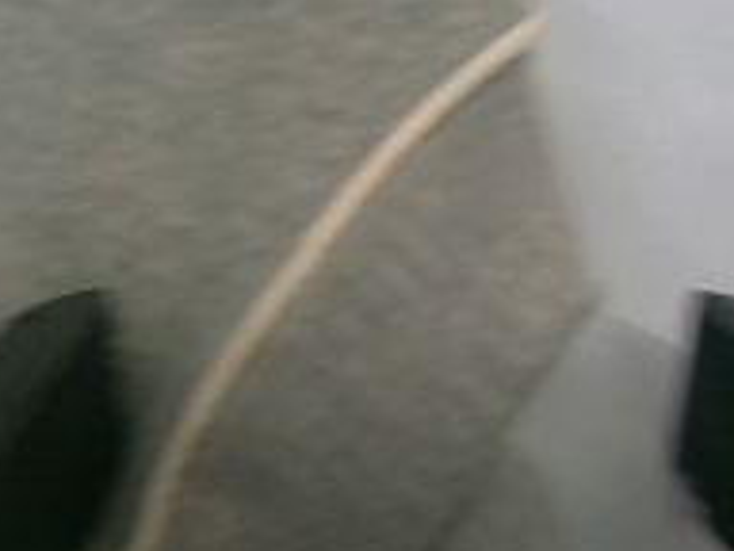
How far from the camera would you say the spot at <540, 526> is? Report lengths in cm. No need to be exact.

roughly 10 centimeters

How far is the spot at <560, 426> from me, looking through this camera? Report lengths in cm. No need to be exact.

roughly 11 centimeters

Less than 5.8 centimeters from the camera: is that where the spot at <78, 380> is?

no

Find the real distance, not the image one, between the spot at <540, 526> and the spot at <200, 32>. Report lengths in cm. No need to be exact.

roughly 7 centimeters

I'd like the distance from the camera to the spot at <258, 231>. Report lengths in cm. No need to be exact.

roughly 10 centimeters

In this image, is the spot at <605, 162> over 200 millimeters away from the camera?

no

